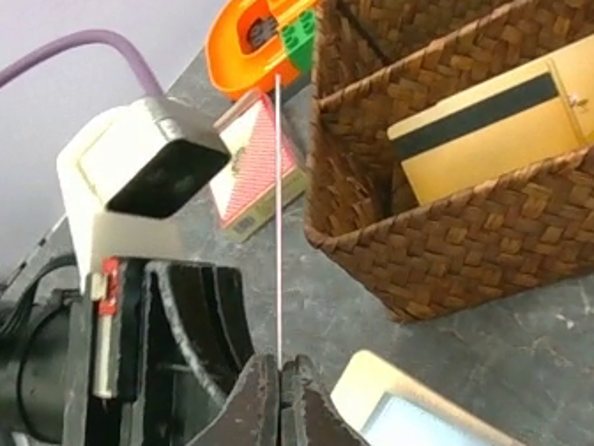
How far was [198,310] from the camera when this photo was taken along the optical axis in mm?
277

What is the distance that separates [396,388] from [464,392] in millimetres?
113

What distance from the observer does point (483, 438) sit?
23.9 cm

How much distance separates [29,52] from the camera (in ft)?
2.280

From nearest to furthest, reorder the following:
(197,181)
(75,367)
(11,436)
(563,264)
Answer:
(75,367) < (197,181) < (563,264) < (11,436)

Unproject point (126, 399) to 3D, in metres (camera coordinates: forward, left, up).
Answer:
(0.265, 0.060, -0.062)

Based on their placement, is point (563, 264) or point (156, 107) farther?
point (563, 264)

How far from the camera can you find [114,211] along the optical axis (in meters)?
0.282

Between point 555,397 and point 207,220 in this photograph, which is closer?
point 555,397

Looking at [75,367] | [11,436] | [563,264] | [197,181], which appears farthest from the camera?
[11,436]

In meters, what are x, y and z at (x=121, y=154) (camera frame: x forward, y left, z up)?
(0.275, 0.063, 0.024)

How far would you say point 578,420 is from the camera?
307mm

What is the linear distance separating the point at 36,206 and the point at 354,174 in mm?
450

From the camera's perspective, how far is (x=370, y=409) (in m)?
0.249

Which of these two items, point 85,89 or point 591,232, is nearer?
point 591,232

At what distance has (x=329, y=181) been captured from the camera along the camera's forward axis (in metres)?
0.382

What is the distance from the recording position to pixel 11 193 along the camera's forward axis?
73.7 centimetres

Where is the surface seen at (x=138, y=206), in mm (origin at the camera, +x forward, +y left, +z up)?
(288, 59, 6)

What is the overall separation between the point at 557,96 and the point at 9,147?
1.739 ft

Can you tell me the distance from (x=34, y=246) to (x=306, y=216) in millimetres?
496

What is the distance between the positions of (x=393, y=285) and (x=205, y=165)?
115 millimetres

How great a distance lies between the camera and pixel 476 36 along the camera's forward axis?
35.6 cm

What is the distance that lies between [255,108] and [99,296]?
0.970 ft
